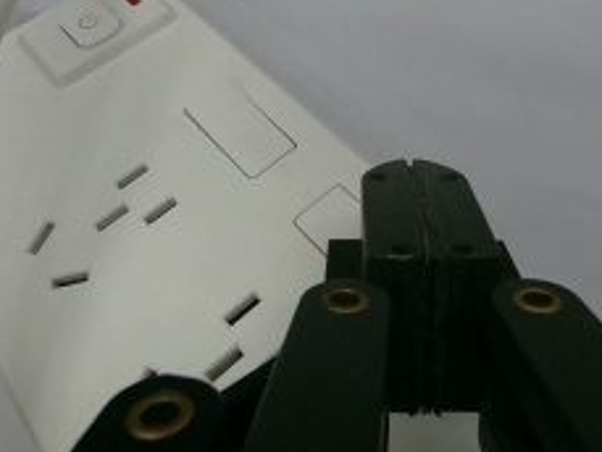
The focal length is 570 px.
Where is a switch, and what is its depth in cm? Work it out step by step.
Position in the image: (90, 22)
Edge pixels: (72, 38), (103, 6)
Apparent span = sqrt((103 - 72)**2 + (38 - 6)**2) = 45 px
True span ~ 1.3 cm
Distance = focal length * true span / apparent span = 570 * 1.3 / 45 = 16.5 cm
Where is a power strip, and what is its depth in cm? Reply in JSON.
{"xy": [164, 185], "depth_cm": 13.1}
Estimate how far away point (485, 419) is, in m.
0.078
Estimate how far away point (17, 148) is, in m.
0.140
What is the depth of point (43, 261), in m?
0.123
